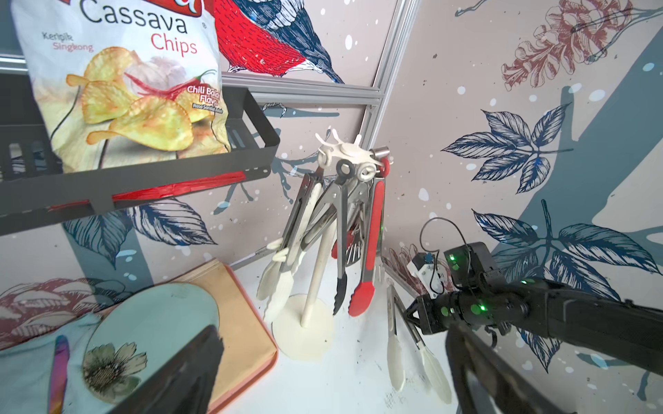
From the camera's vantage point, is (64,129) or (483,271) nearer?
(64,129)

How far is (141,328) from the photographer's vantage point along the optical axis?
43.1 centimetres

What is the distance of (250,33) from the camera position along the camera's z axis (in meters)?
0.39

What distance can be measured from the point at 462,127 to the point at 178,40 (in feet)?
1.80

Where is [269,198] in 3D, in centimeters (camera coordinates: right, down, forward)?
(-16.8, -1.1, 65.0)

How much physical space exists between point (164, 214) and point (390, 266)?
653 millimetres

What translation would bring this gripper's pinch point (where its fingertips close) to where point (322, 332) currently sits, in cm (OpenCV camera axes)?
(-1.8, 21.9, 41.8)

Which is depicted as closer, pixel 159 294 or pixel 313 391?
pixel 313 391

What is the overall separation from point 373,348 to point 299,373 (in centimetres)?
17.2

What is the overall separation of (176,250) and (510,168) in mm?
741

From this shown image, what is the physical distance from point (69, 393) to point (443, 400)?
2.091 ft

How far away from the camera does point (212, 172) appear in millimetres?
283

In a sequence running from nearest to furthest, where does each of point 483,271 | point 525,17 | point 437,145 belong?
point 483,271 < point 525,17 < point 437,145

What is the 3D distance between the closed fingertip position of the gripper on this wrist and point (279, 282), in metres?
0.25

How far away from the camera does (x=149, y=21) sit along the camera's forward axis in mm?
233

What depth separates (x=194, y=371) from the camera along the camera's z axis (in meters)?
0.08

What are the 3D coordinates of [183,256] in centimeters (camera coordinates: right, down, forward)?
(-33.5, 11.6, 53.3)

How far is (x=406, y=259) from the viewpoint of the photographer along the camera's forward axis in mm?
740

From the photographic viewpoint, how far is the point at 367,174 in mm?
275

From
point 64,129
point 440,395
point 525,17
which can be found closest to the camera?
point 64,129

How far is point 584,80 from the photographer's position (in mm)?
391

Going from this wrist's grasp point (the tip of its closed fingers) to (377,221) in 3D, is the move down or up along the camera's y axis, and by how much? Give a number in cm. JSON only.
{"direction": "up", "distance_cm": 2.6}

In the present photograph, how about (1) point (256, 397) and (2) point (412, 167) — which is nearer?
(1) point (256, 397)

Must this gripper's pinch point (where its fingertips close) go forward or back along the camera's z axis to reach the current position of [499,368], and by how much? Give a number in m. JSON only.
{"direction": "back", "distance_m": 0.027}

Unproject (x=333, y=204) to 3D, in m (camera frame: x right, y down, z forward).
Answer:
(0.004, 0.003, 0.293)

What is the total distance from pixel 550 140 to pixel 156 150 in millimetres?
630

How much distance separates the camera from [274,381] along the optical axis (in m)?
0.43
